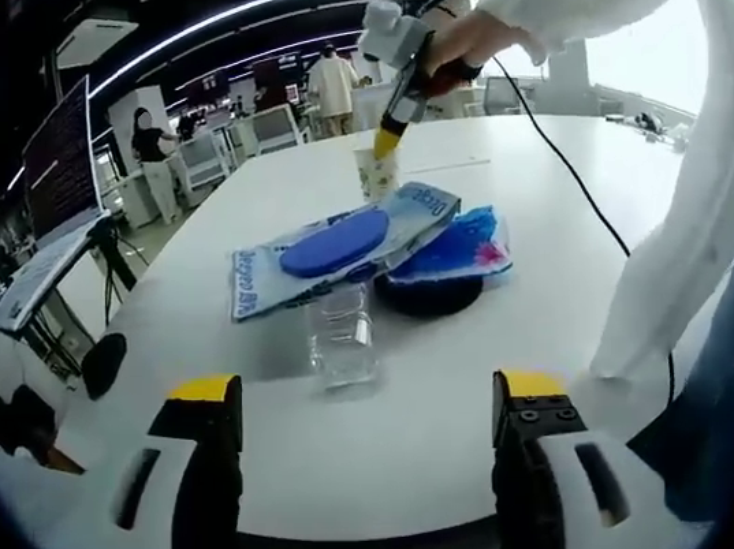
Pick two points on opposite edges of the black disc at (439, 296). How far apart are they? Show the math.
Physical span ≈ 10.0 cm
Opposite edges: (377, 296), (477, 297)
Span in the image = √((477 − 377)² + (297 − 296)²) = 100 px
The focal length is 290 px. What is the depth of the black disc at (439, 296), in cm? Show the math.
Depth = focal length × physical span ÷ span in the image = 290 × 10.0 ÷ 100 = 29.0 cm
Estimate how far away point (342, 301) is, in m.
0.22
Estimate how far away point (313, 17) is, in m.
4.26
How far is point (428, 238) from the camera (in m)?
0.23
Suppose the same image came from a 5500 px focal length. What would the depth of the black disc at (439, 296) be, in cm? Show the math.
Depth = focal length × physical span ÷ span in the image = 5500 × 10.0 ÷ 100 = 550.0 cm
